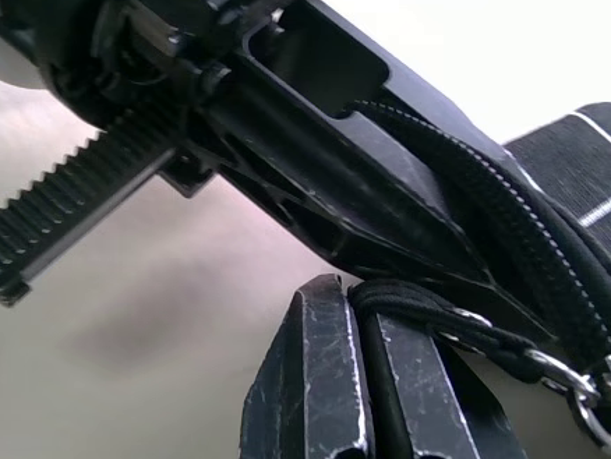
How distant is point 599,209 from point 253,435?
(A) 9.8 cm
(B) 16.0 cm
(A) 9.8 cm
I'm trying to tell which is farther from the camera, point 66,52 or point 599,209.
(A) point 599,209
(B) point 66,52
(A) point 599,209
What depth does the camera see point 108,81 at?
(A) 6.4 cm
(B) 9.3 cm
(B) 9.3 cm
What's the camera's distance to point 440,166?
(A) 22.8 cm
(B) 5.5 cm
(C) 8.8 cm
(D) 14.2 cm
(C) 8.8 cm
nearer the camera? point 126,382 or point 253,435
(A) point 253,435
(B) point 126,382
(A) point 253,435
